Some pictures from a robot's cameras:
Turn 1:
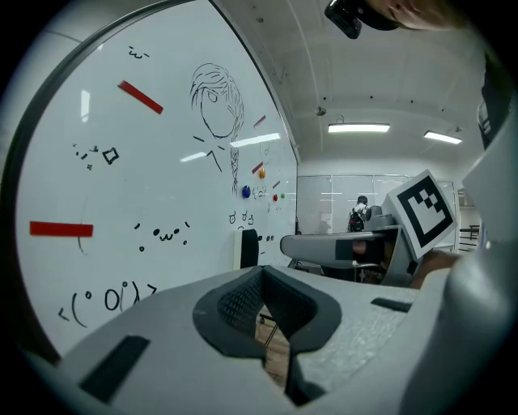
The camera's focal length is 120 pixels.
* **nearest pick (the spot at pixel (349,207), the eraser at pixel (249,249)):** The eraser at pixel (249,249).
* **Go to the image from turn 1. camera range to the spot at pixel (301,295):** 6.0 centimeters.
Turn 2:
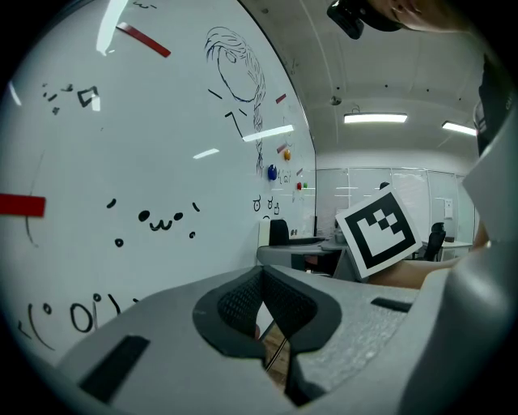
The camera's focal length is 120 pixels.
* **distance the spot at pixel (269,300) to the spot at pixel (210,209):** 9.9 centimeters.
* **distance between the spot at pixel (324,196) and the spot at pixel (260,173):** 302.1 centimeters.
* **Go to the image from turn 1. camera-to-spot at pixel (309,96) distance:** 197.9 centimeters.
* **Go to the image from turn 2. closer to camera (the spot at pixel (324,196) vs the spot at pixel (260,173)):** The spot at pixel (260,173).
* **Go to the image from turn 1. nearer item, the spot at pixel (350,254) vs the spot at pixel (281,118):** The spot at pixel (350,254).
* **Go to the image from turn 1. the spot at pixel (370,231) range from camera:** 8.8 centimeters.
